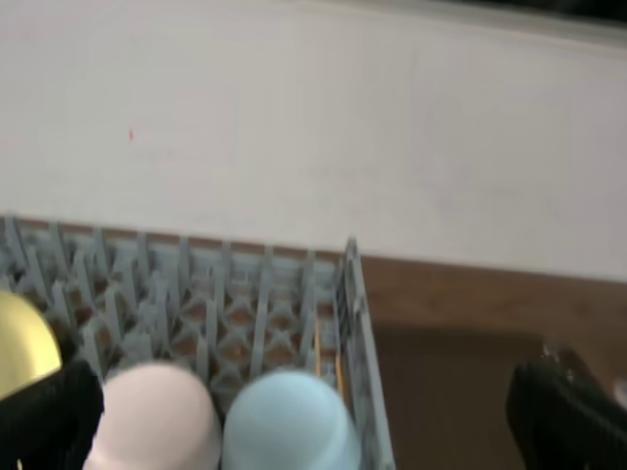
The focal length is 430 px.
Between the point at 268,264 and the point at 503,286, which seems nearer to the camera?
the point at 268,264

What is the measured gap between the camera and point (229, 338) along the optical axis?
494 millimetres

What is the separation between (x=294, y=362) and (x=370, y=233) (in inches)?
10.54

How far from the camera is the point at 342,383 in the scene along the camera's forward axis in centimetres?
46.7

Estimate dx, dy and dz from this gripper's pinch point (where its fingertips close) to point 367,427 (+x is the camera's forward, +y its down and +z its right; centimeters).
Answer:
(27.9, 13.6, 5.2)

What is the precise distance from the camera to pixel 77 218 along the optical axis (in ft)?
2.102

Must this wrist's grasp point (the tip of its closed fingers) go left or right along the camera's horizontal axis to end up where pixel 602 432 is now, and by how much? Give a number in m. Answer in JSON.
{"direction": "right", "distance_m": 0.050}

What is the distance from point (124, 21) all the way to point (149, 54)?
4.4cm

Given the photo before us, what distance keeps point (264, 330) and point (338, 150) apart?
0.884 feet

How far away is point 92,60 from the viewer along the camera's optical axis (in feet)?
1.707

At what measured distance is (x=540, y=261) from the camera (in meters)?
0.727

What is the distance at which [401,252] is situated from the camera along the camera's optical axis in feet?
2.312

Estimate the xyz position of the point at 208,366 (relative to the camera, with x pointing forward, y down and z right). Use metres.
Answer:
(0.456, 0.143, -0.115)

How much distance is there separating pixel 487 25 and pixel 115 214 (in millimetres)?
575

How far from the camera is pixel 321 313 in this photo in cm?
56.3

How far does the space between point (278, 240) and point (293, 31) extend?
1.009 ft

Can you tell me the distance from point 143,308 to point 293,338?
0.187 m

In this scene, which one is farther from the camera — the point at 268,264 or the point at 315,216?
the point at 315,216

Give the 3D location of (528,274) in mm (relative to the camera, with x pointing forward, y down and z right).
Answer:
(727, 67, 362)

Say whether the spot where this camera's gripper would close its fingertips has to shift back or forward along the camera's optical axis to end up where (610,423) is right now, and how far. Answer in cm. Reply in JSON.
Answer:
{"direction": "back", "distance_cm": 2.7}

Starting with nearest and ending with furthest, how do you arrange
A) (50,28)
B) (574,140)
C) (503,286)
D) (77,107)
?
(50,28)
(77,107)
(574,140)
(503,286)

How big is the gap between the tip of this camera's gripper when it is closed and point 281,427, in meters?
0.261

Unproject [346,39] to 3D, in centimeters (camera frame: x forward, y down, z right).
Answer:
(52.1, -23.9, 4.0)

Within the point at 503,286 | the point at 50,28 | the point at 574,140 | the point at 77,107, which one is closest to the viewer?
the point at 50,28

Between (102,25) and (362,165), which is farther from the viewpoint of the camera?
(362,165)

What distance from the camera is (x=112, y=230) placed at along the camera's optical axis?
651mm

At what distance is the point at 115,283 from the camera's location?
1.718ft
